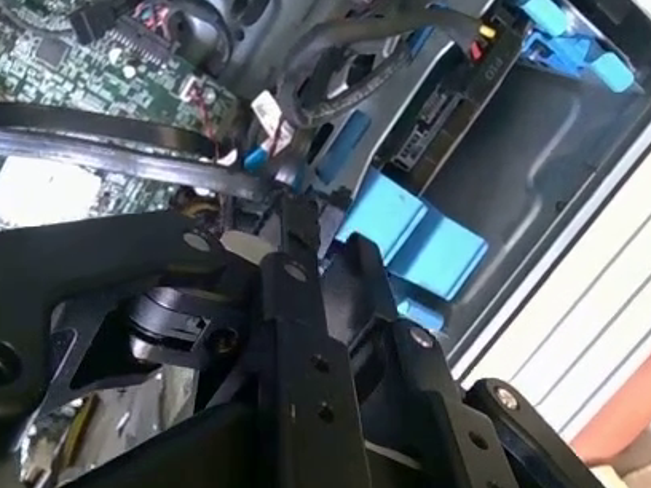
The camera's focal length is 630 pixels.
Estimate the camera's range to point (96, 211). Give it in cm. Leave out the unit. 32.1
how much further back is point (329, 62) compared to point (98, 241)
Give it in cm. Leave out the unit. 15.2
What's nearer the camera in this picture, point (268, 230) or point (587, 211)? point (268, 230)
